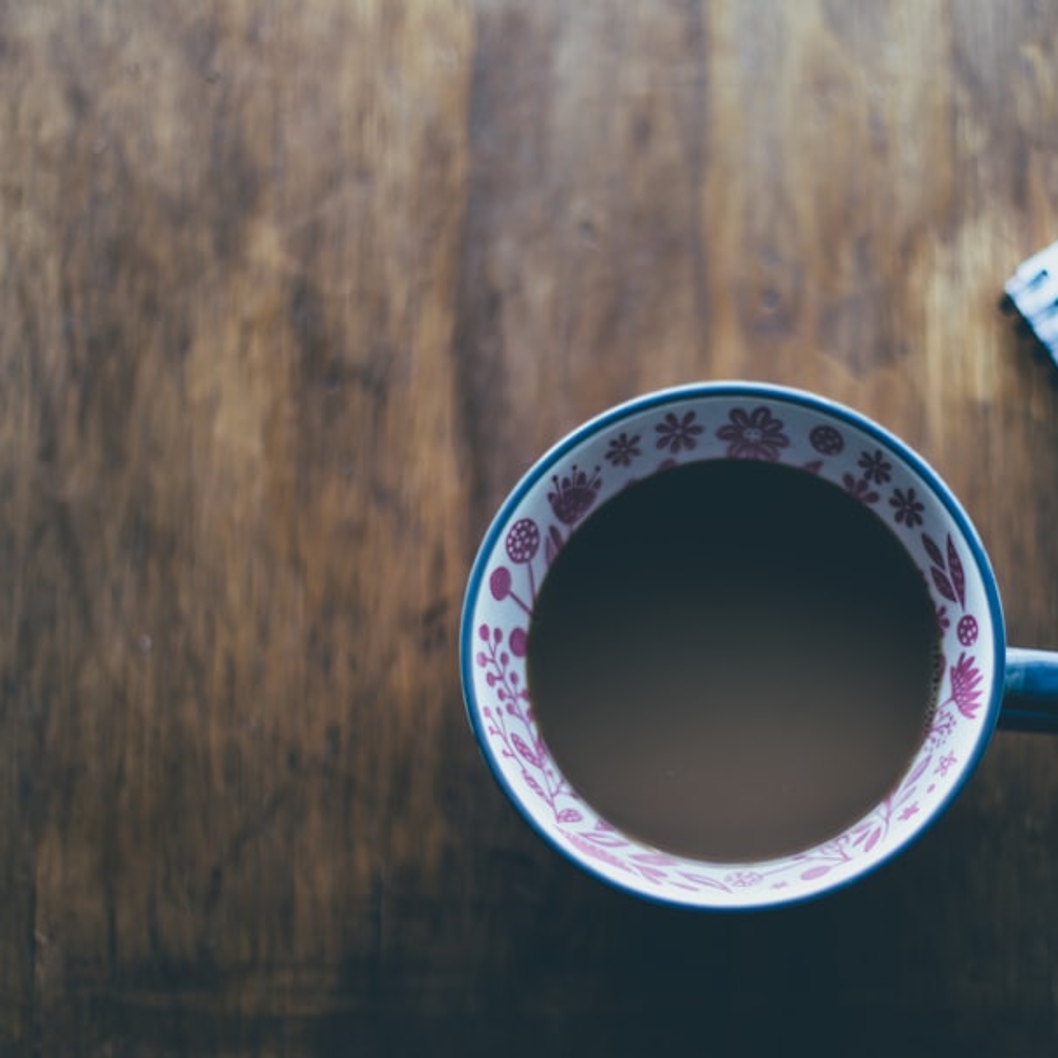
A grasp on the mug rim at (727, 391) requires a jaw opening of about 4 inches.
